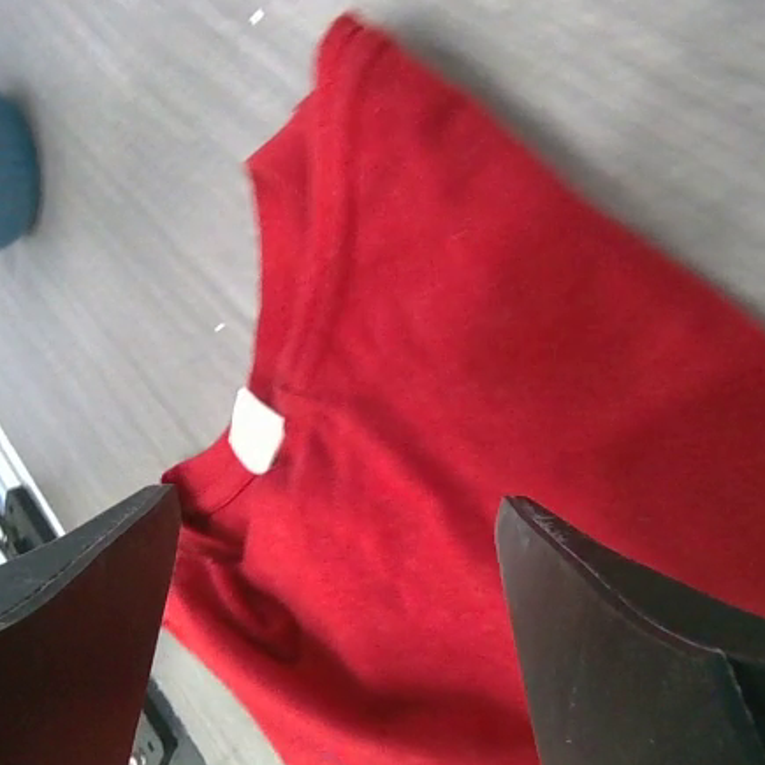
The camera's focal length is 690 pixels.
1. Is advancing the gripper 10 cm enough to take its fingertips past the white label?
yes
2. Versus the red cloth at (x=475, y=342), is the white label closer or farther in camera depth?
farther
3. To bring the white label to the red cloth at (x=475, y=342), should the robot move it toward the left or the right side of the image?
right
